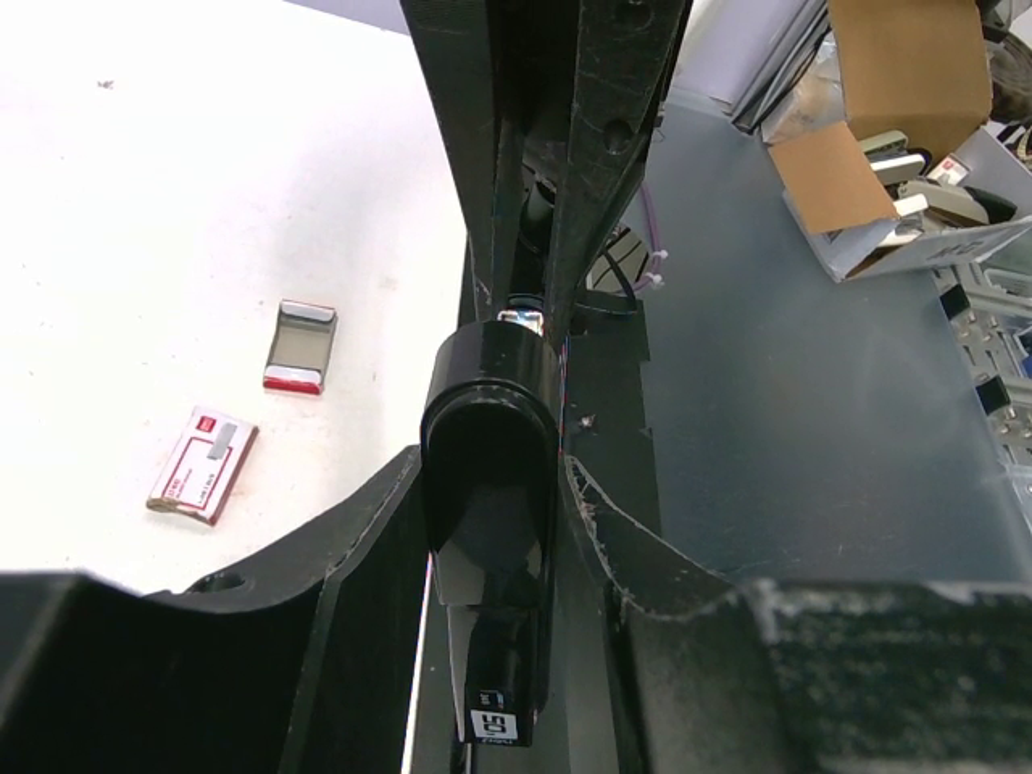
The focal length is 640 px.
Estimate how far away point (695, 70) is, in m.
0.725
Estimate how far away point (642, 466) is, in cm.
48.7
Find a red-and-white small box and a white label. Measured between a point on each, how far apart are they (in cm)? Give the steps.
Red-and-white small box: pixel (202, 468), depth ≈ 38.7 cm
White label: pixel (489, 724), depth ≈ 17.3 cm
Gap in the image plane ≈ 19.0 cm
Depth gap = 38.7 - 17.3 = 21.4 cm
Distance = √(gap in the image plane² + depth gap²) = √(19.0² + 21.4²) = 28.6 cm
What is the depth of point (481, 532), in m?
0.134
